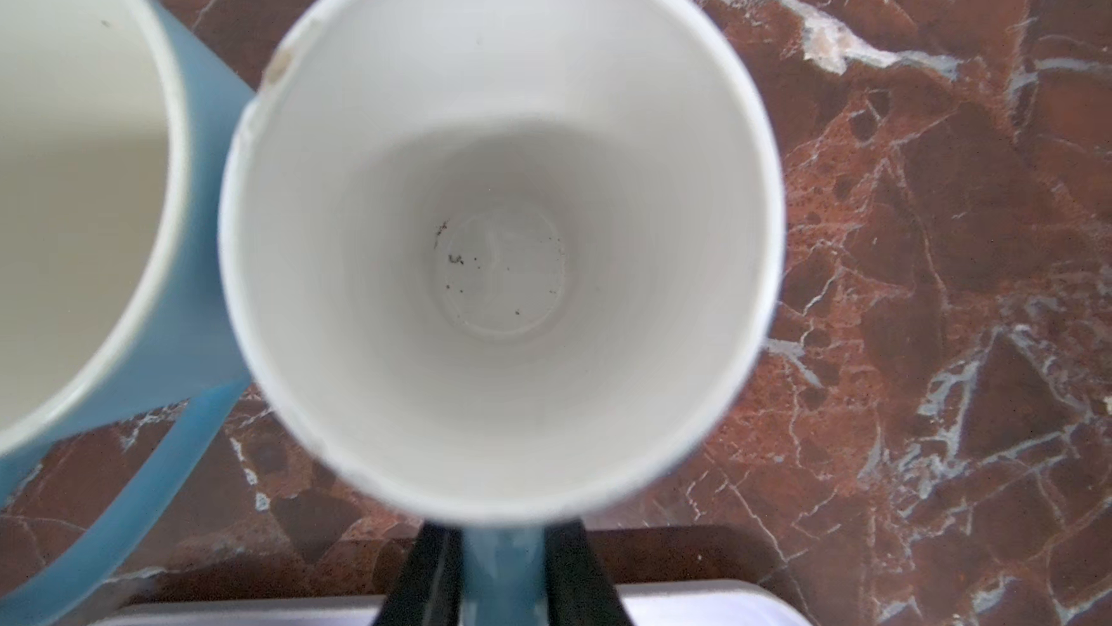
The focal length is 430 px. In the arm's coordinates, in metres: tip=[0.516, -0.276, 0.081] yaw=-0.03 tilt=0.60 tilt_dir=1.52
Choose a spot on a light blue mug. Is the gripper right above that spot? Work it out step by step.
Light blue mug: pixel (66, 108)
Where the gripper would land: (498, 514)
Offset right in the image ≈ -0.096 m
Offset up in the image ≈ 0.083 m
Image right, in the arm's axes = (cos(yaw), sin(yaw)) = (cos(-0.03), sin(-0.03)) = (1.000, -0.030)
Image up, in the arm's axes = (-sin(yaw), cos(yaw)) = (0.030, 1.000)
Move = offset right * image right + offset up * image up = -0.096 * (1.000, -0.030) + 0.083 * (0.030, 1.000) = (-0.094, 0.086) m
Target = tip + move = (0.516, -0.276) + (-0.094, 0.086) = (0.422, -0.190) m
Length of the move = sqrt((-0.094)^2 + 0.086^2) = 0.127 m
Lined up (within 0.02 m)? 0.127 >= 0.02, so no
